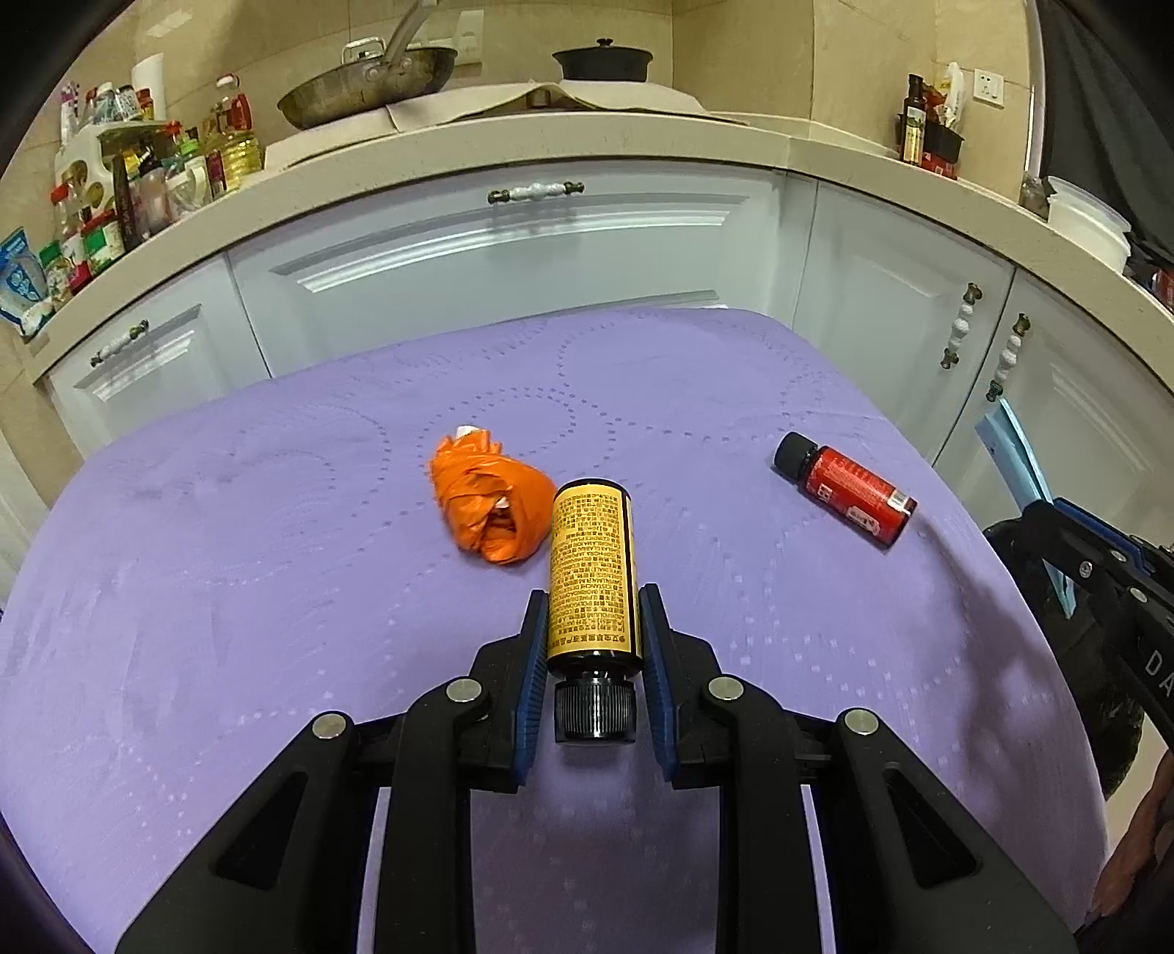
To get the red bottle located at (852,486) out of the picture by the shortest sideways route, do I slide it right or left?
=> right
Which side of the image centre is crowded by the purple cloth located at (221,558), right or left?
=> left
If the image were flipped so that up becomes down, which side of the red bottle located at (852,486) would the yellow-labelled bottle located at (591,571) be on, left or right?
=> left
